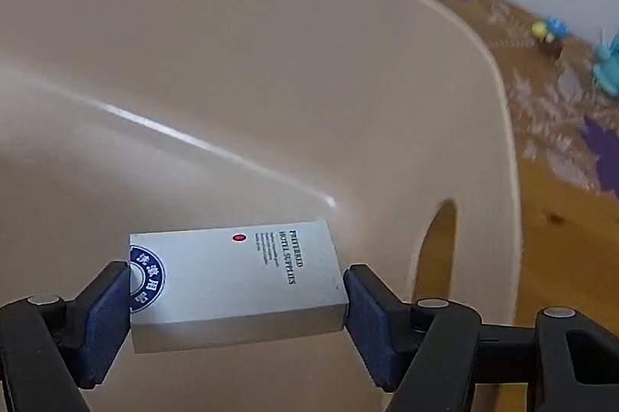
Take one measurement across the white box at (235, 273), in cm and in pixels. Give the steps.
True size ≈ 2.9 cm
Endpoints: (232, 228), (241, 344)
Size in the image = √((241 - 232)² + (344 - 228)²) = 116 px
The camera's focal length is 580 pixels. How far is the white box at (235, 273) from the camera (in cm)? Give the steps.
Distance = focal length × true size / size in the image = 580 × 2.9 / 116 = 14.5 cm
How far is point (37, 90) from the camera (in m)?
0.288
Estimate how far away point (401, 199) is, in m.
0.231
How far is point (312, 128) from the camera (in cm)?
26.1
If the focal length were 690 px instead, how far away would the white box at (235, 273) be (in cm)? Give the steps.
Distance = focal length × true size / size in the image = 690 × 2.9 / 116 = 17.2 cm
